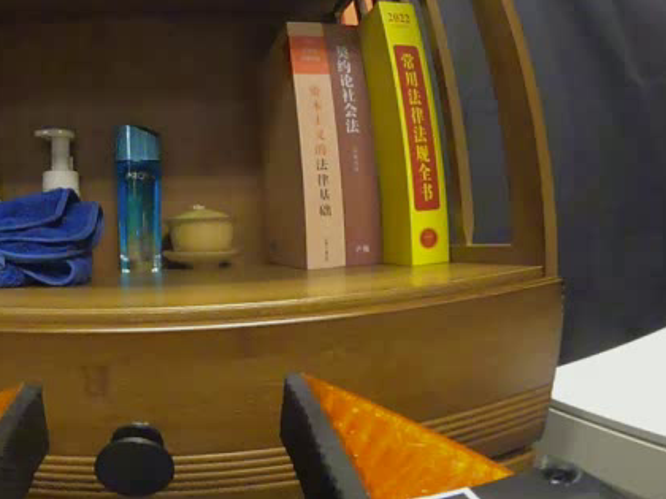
Prompt: Is the gap between the camera and the drawer at column 143, row 385 smaller than 70 cm?
Response: Yes.

Prompt: Depth to the point at column 370, row 152, please. Answer in a sentence.
Response: The depth is 53.3 cm.

Prompt: Say the depth of the pump bottle at column 57, row 160. Answer in a sentence.
Response: It's roughly 55.2 cm from the lens.

Prompt: Given the point at column 547, row 251 and the small lidded pot at column 202, row 232, return the one closer to the camera. Answer in a sentence.
Response: I'd say the point at column 547, row 251.

Prompt: So how far away from us is the blue bottle at column 137, row 198 in this picture? Tell me briefly.
Response: Around 57.4 cm.

Prompt: Which is closest to the camera between the point at column 95, row 428 and the point at column 162, row 113? Tell me briefly.
Response: The point at column 95, row 428.

